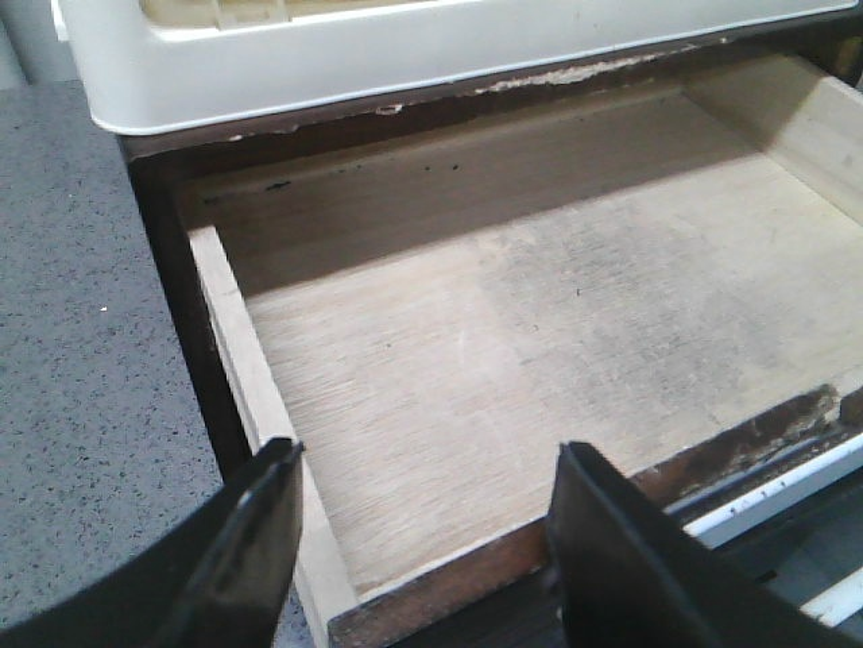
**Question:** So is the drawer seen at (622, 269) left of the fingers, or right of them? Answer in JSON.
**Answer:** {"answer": "right"}

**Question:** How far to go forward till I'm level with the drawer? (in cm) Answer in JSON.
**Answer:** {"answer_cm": 18.8}

